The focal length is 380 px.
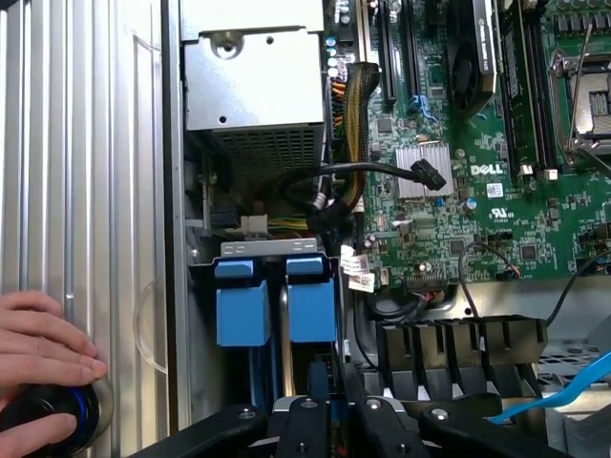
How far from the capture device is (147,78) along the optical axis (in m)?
0.36

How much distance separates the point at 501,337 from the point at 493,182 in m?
0.14

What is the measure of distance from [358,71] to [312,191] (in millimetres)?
108

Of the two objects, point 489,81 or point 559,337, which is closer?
point 489,81

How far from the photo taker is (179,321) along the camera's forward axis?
0.16 meters

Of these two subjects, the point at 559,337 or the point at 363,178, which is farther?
the point at 559,337

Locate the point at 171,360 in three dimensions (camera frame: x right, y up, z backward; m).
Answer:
(-0.057, -0.054, -0.159)

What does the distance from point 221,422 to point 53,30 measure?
42.5 centimetres

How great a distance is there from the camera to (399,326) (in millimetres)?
239

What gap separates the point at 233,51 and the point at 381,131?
17.7 cm

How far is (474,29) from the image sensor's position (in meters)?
0.26

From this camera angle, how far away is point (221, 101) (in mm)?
173

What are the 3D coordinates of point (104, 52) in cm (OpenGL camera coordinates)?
(-19.4, 17.6, -36.0)

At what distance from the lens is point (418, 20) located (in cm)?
32.9

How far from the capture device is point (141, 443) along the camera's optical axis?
12.74 inches

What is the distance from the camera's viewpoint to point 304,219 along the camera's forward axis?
24.9 cm

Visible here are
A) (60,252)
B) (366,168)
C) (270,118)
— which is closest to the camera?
(270,118)
